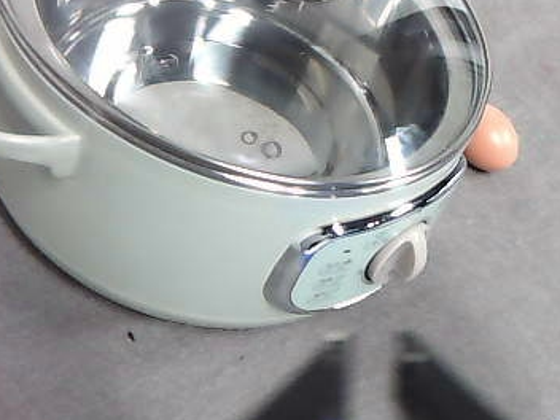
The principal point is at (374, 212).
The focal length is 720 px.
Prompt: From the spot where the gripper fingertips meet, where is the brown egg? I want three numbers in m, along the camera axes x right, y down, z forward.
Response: (0.088, -0.072, 0.404)

